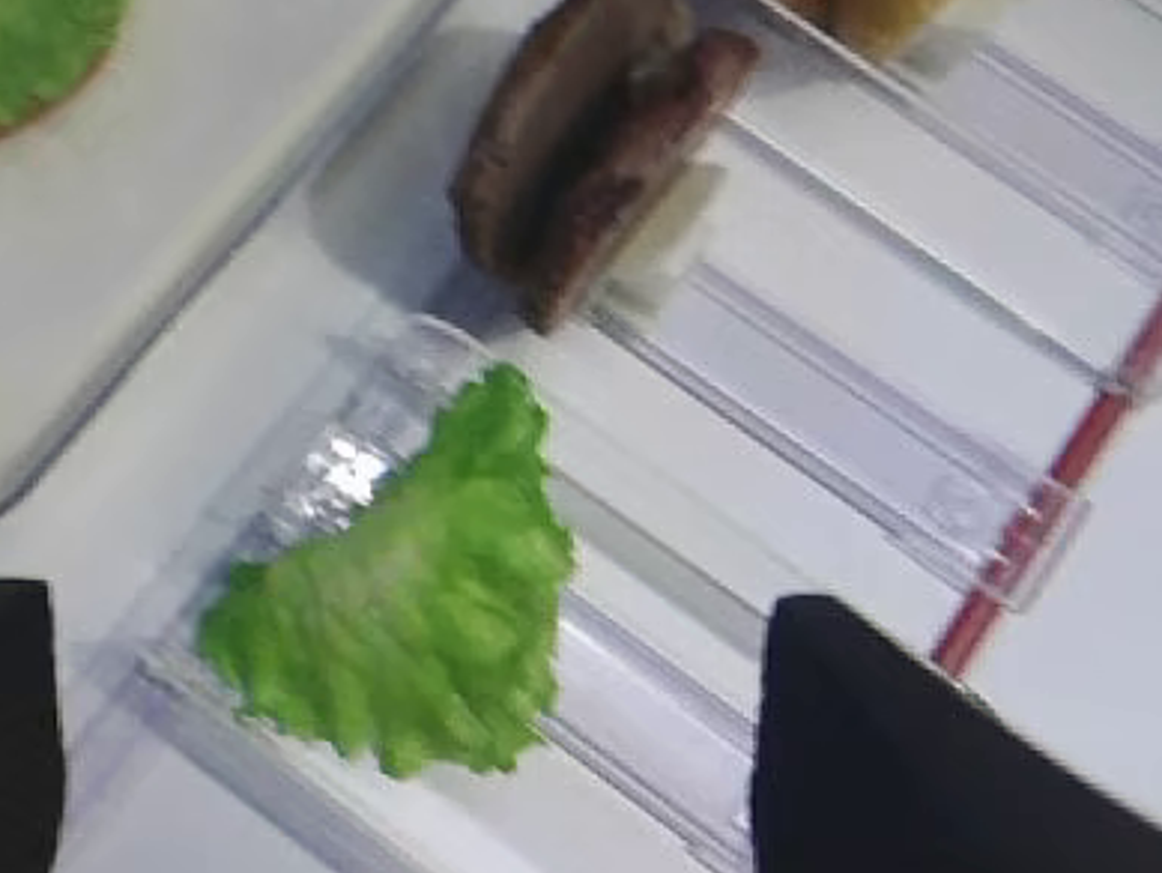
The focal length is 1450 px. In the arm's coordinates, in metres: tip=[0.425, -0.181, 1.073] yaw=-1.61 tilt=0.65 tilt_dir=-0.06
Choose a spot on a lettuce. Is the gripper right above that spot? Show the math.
Lettuce: at (392, 638)
Spot straight below the gripper: (396, 729)
Gap right in the image: about -0.002 m
Gap up in the image: about 0.020 m
Image right, in the arm's axes = (cos(yaw), sin(yaw)) = (cos(-1.61), sin(-1.61)) = (-0.039, -0.999)
Image up, in the arm's axes = (-sin(yaw), cos(yaw)) = (0.999, -0.039)
Move = gap right * image right + gap up * image up = -0.002 * (-0.039, -0.999) + 0.020 * (0.999, -0.039) = (0.020, 0.001) m
New position = tip + move = (0.425, -0.181) + (0.020, 0.001) = (0.445, -0.180) m
Length of the move = sqrt(0.020^2 + 0.001^2) = 0.02002 m
Lined up (within 0.02 m)? 0.02002 >= 0.02, so no
